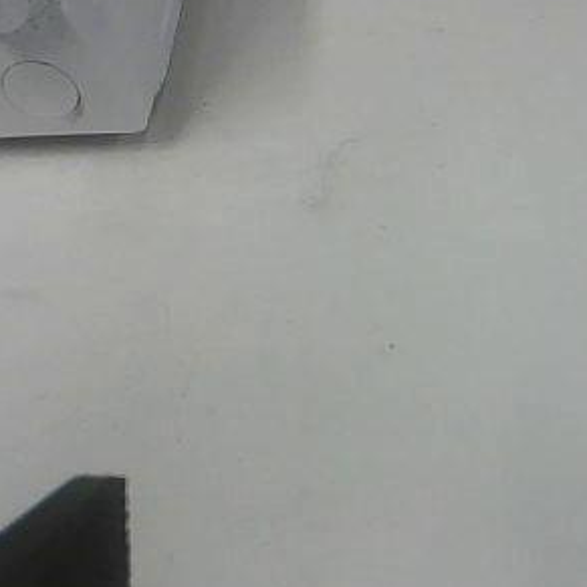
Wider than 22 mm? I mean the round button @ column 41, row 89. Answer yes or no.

yes

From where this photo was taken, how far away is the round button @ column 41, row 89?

19.5 in

